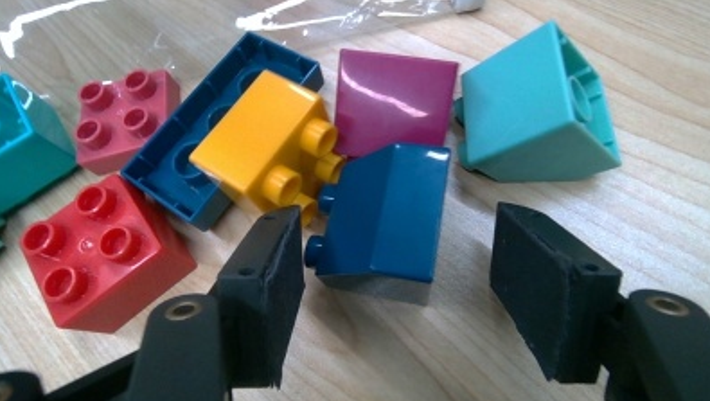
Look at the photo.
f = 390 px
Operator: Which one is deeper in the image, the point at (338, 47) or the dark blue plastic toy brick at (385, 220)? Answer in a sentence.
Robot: Of the pair the dark blue plastic toy brick at (385, 220) and the point at (338, 47), the one farther out is the point at (338, 47).
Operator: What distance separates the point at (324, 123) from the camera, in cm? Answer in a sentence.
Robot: The depth of the point at (324, 123) is 9.8 centimetres.
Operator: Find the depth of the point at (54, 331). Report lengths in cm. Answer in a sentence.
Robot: The point at (54, 331) appears at a camera distance of 11.7 centimetres.
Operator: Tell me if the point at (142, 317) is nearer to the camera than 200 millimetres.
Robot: yep
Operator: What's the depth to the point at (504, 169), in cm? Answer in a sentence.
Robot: The depth of the point at (504, 169) is 10.9 centimetres.
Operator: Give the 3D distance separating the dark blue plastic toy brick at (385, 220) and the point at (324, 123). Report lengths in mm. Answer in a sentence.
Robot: The Euclidean distance from the dark blue plastic toy brick at (385, 220) to the point at (324, 123) measures 32 millimetres.
